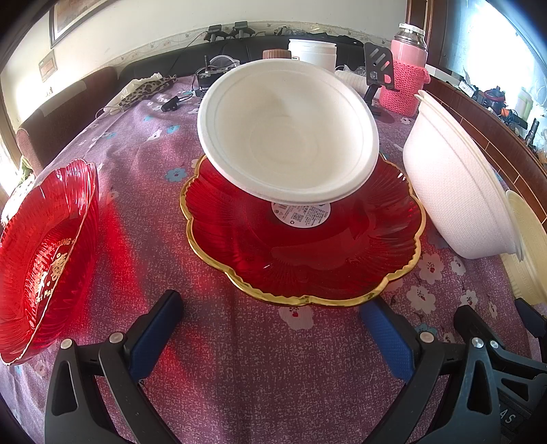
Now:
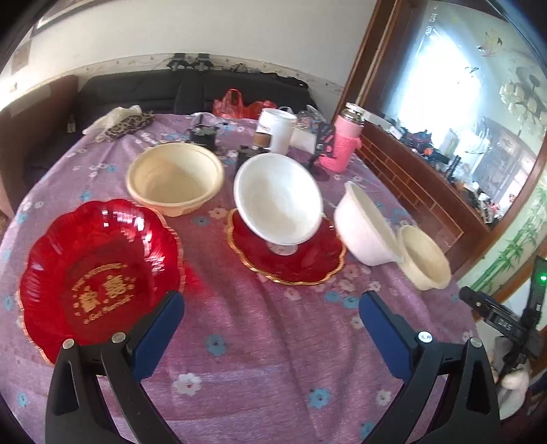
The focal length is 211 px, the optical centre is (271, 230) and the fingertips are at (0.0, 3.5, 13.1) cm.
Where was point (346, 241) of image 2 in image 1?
[427, 204]
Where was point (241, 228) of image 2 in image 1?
[218, 179]
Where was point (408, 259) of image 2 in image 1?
[524, 249]
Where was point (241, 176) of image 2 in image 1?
[216, 91]
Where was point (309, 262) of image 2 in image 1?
[357, 244]
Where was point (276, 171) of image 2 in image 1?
[292, 86]
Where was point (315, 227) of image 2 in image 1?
[364, 168]
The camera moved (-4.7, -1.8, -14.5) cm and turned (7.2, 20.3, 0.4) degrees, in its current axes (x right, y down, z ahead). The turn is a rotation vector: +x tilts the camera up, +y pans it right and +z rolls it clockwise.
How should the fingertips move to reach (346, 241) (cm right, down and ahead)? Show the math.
Match in image 1: (427, 204)
Lens distortion: too large to triangulate
Depth ≈ 28.4 cm
Right of the camera ≈ 10.6 cm
Down from the camera ≈ 1.6 cm
From the fingertips = (right, down, depth) - fingertips = (10.6, 1.6, 28.4) - (0.0, 3.5, 13.1) = (10.6, -1.9, 15.3) cm
Between the fingers? no
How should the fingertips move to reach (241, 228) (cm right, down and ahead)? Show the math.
Match in image 1: (218, 179)
Lens distortion: small
With the camera's turn undone = (218, 179) rotated by (-7.2, -20.3, -0.4) degrees = (129, 201)
Disparity in x = 129 - 241 = -112 px
Pixels from centre = 129 - 271 = -142 px
Depth = (focal length · move right - pixels from centre · move ahead) / disparity = (211 · (-4.7) - (-142) · (-14.5)) / (-112) = (-991.7 - 2059) / (-112) = -3050.7 / (-112) = 27.2 cm
Right of the camera = (x - centre x) · depth / focal length = (241 - 271) · 27.2 / 211 = -3.9 cm
Down from the camera = (y - centre y) · depth / focal length = (228 - 230) · 27.2 / 211 = -0.3 cm
From the fingertips = (right, down, depth) - fingertips = (-3.9, -0.3, 27.2) - (0.0, 3.5, 13.1) = (-3.9, -3.8, 14.1) cm
Between the fingers? no
